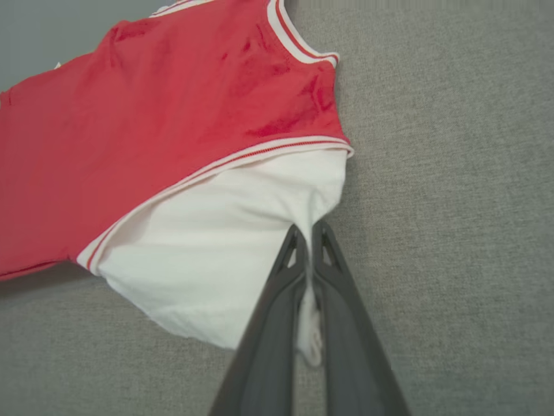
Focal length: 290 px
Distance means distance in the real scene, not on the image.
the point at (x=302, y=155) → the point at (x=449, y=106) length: 0.091 m
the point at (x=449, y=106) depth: 0.154 m
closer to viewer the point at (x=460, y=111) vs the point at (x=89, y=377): the point at (x=460, y=111)
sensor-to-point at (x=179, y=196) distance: 0.155 m
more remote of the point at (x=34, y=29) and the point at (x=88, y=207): the point at (x=34, y=29)
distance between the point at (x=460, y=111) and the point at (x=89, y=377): 0.277 m
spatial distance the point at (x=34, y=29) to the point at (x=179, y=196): 0.843 m
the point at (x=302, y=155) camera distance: 0.146 m
